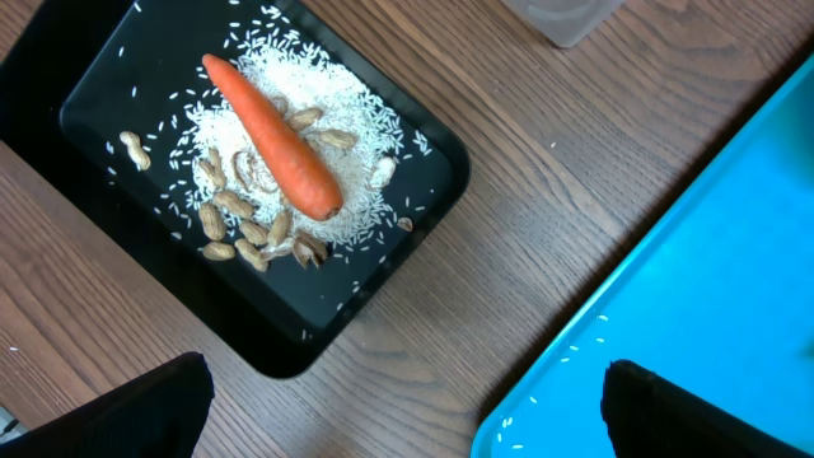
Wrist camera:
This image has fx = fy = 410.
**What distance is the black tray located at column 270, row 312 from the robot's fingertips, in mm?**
215 mm.

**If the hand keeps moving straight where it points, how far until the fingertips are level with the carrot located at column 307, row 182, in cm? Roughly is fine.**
15 cm.

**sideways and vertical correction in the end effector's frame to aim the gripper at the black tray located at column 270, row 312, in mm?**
Left: 96 mm / down: 105 mm.

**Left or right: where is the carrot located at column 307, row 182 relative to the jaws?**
Left.

